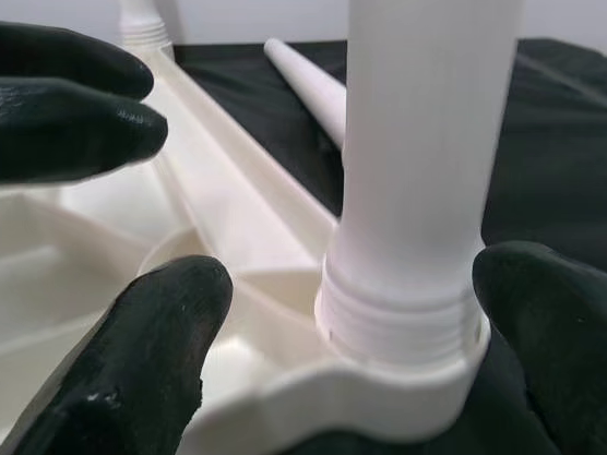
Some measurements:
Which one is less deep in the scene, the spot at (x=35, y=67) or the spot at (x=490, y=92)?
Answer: The spot at (x=490, y=92).
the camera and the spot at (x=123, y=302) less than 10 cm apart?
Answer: Yes.
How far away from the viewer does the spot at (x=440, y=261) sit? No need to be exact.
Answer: 11 cm.
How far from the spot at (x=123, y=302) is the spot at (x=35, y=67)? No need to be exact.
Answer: 13 cm.
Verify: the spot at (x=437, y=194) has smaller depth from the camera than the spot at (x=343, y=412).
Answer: Yes.
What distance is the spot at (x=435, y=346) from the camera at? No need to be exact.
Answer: 12 cm.
